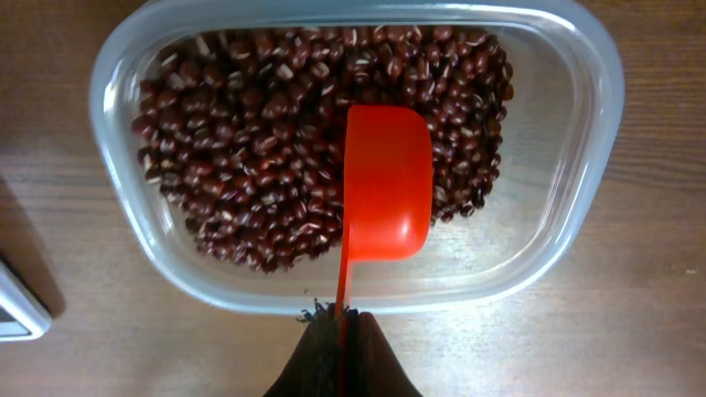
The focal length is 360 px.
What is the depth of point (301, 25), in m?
0.105
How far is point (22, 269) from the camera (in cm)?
23.4
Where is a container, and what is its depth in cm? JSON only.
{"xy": [489, 253], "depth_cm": 22.9}
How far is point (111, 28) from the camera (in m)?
0.160
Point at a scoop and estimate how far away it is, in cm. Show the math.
Pixel: (388, 139)
Edges: (344, 210), (429, 215)
Apparent size = sqrt((429 - 344)**2 + (215 - 210)**2) = 85 px
Physical size ~ 2.6 cm
Depth = focal length * physical size / apparent size = 360 * 2.6 / 85 = 11.0 cm
